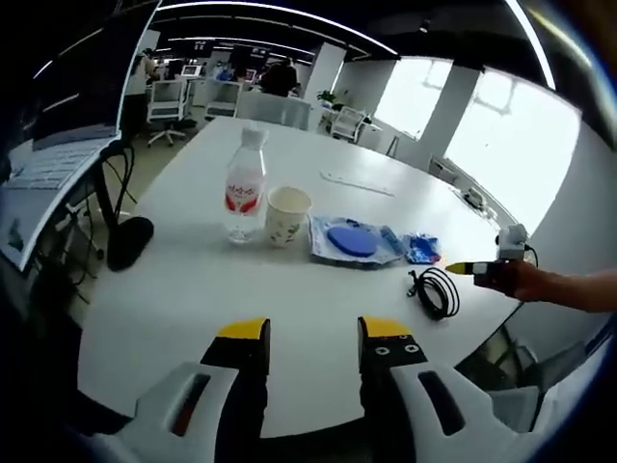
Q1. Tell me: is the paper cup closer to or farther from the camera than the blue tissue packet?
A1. closer

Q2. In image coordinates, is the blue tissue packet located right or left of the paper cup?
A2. right

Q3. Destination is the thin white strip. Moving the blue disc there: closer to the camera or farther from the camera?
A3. farther

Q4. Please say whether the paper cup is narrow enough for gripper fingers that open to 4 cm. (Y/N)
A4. N

